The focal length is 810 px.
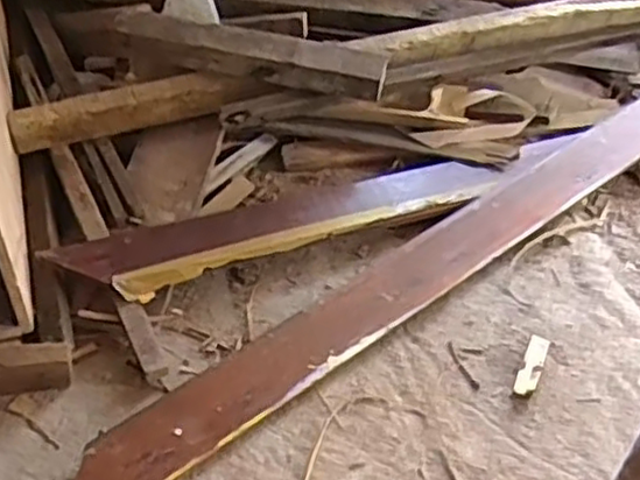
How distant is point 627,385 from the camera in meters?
1.02

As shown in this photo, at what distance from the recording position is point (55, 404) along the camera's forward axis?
3.134ft

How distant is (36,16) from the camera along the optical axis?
4.419ft

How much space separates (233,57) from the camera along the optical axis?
116.7 centimetres

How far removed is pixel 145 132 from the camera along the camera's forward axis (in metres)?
1.20

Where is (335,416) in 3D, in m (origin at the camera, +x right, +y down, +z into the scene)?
(0.017, 0.207, 0.964)

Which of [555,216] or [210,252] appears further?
[555,216]

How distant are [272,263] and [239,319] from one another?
102mm

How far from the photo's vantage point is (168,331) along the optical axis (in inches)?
40.81

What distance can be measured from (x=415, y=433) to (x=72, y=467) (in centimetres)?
38.9

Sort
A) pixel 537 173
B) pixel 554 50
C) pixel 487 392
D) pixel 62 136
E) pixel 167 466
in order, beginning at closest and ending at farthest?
1. pixel 167 466
2. pixel 487 392
3. pixel 62 136
4. pixel 537 173
5. pixel 554 50

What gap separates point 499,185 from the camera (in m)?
1.23

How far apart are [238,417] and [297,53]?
0.54 m

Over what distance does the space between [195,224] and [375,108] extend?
1.197 ft

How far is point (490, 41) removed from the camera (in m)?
1.36

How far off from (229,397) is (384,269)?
28.3cm

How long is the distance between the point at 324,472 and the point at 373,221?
0.39 metres

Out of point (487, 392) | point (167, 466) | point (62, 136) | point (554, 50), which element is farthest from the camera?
point (554, 50)

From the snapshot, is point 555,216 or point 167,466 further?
point 555,216

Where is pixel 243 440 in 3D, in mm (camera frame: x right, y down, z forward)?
(-89, 228, 932)

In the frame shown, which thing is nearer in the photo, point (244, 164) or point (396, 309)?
point (396, 309)

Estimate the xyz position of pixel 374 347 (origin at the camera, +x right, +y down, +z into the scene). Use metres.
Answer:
(0.068, 0.136, 1.034)

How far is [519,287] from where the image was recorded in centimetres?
112.2
